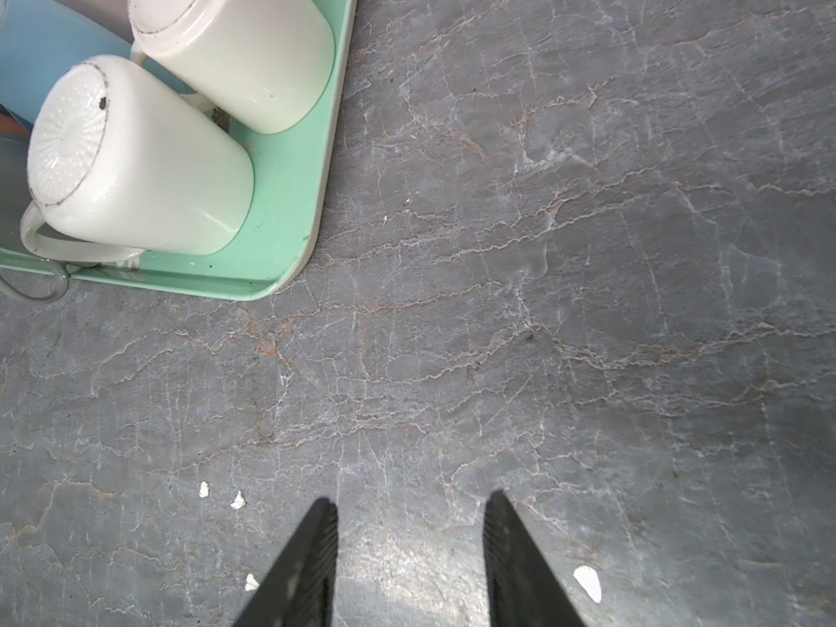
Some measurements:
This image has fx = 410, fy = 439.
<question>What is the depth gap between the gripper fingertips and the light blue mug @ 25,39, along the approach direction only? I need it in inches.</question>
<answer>8.4 in</answer>
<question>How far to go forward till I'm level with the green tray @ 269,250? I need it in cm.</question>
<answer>17.9 cm</answer>
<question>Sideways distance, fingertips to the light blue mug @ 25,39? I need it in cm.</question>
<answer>22.0 cm to the left</answer>
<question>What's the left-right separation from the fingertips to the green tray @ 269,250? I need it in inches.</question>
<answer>3.3 in to the left</answer>
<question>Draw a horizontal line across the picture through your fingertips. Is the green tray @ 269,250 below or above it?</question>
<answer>above</answer>
